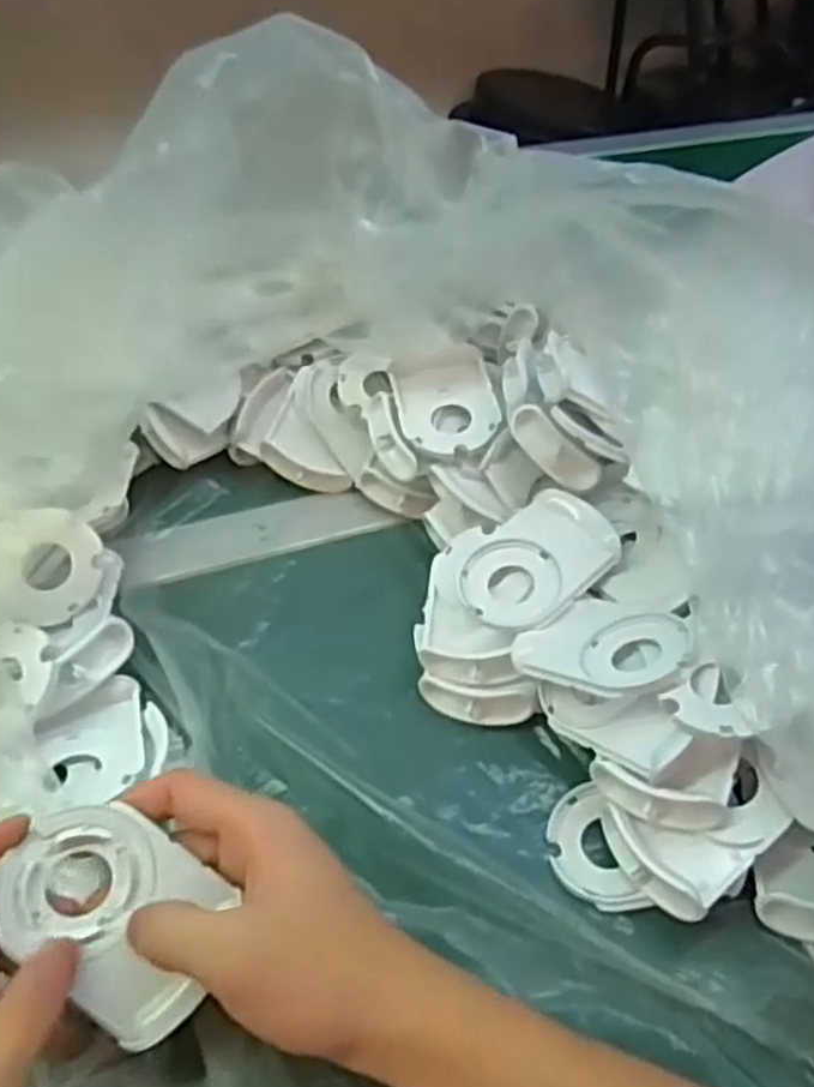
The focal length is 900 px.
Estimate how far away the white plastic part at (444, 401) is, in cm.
53.0
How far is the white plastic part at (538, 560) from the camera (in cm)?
46.8
